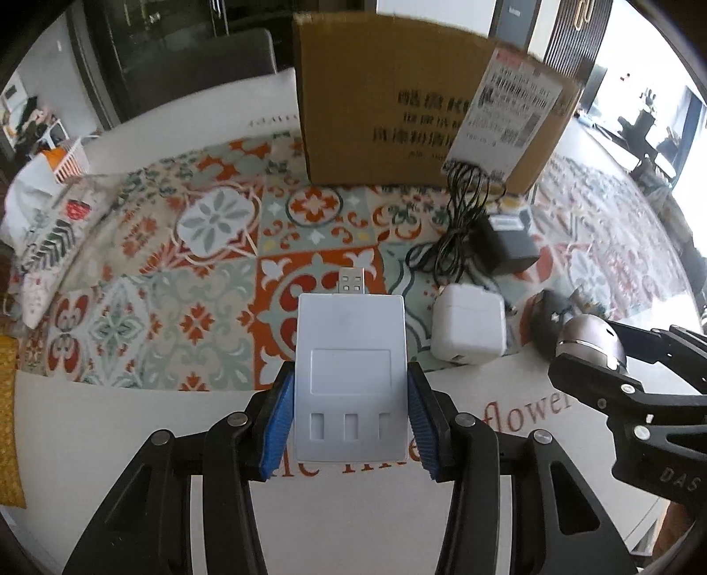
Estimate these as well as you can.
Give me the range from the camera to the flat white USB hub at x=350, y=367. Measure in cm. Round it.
about 11 cm
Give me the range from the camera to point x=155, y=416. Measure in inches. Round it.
about 6 in
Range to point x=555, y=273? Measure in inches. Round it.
about 8 in
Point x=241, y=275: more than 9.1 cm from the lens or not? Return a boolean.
true
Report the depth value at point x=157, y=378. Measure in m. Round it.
about 0.16 m
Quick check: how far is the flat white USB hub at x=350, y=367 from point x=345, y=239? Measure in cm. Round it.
about 12 cm
